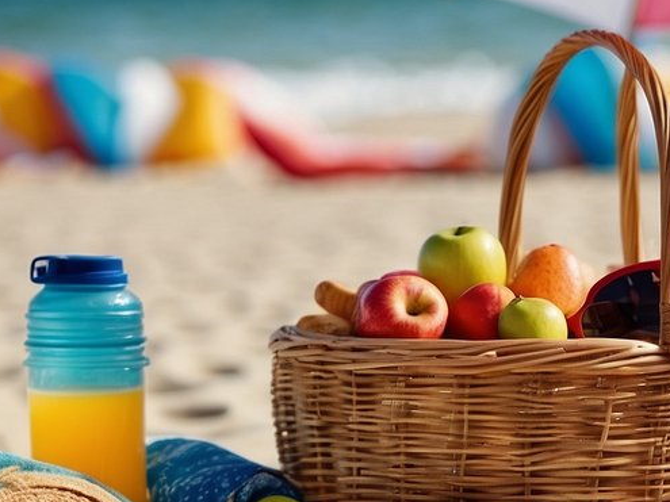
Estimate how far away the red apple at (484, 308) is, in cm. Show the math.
Endpoints: (450, 303), (509, 303)
Actual size ~ 10.3 cm
Size in the image = 509 - 450 = 59 px
Focal length ~ 1490 px
Distance from the camera = focal length * actual size / size in the image = 1490 * 10.3 / 59 = 260.1 cm
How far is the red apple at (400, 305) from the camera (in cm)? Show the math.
Endpoints: (354, 306), (448, 306)
Actual size ~ 15.9 cm
Size in the image = 448 - 354 = 94 px
Distance from the camera = focal length * actual size / size in the image = 1490 * 15.9 / 94 = 252.0 cm
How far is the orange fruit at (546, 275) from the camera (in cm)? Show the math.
Endpoints: (520, 261), (587, 293)
Actual size ~ 13.4 cm
Size in the image = sqrt((587 - 520)**2 + (293 - 261)**2) = 74 px
Distance from the camera = focal length * actual size / size in the image = 1490 * 13.4 / 74 = 269.8 cm
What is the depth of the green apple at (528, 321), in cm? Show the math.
Endpoints: (498, 318), (566, 320)
Actual size ~ 11.4 cm
Size in the image = sqrt((566 - 498)**2 + (320 - 318)**2) = 68 px
Distance from the camera = focal length * actual size / size in the image = 1490 * 11.4 / 68 = 249.8 cm
